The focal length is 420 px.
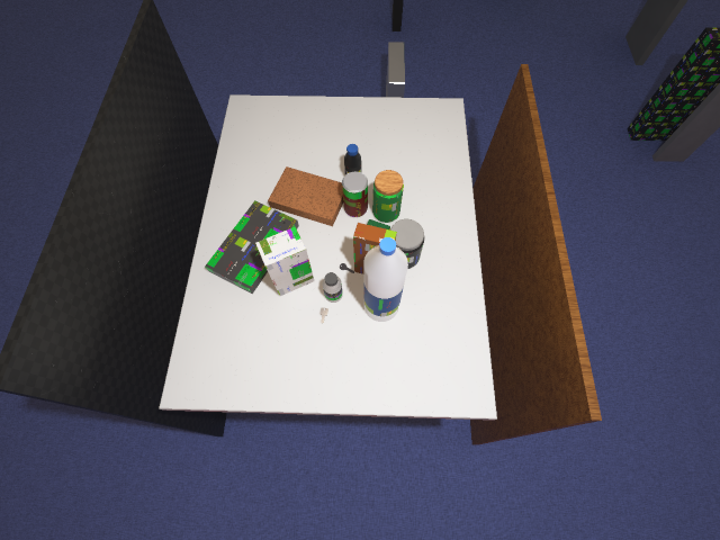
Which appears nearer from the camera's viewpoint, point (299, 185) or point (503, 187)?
point (299, 185)

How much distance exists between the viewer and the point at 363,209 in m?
1.123

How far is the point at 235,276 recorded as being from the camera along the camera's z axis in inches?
40.84

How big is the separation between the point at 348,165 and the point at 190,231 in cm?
59.1

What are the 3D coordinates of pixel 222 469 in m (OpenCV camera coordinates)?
(-0.550, 0.797, 1.660)

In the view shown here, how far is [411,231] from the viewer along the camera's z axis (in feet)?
3.256

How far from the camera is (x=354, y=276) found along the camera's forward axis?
1070mm

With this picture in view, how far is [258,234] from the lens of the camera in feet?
3.570

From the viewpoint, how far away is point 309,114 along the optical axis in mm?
1313

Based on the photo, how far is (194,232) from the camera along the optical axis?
4.534 ft

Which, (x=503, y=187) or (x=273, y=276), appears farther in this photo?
(x=503, y=187)

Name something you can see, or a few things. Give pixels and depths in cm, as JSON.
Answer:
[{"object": "box", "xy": [307, 196], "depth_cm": 113.7}, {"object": "can", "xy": [354, 194], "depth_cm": 104.4}, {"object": "jar", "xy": [410, 240], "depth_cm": 98.2}, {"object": "bottle", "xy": [352, 159], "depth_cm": 110.1}]

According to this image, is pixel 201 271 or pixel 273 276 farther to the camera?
pixel 201 271

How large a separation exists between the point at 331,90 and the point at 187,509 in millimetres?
2293

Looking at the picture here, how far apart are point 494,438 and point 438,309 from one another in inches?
25.70

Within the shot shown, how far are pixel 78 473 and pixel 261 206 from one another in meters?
1.409

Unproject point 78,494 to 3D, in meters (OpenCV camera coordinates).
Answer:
(-1.102, 0.878, 1.626)

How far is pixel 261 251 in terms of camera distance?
90.6 centimetres
